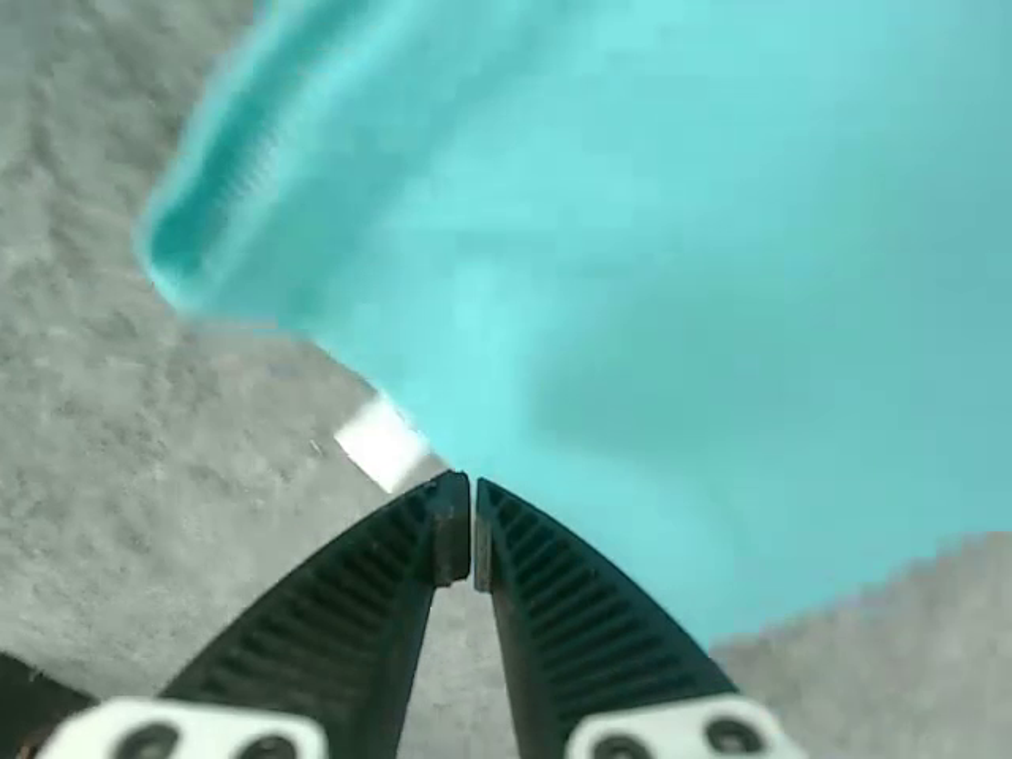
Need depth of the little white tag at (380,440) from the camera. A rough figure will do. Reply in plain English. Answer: Maybe 18cm.
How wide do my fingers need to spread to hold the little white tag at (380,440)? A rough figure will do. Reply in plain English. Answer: Probably around 2cm.
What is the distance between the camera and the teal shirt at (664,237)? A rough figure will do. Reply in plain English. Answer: The camera is 14cm from the teal shirt at (664,237).
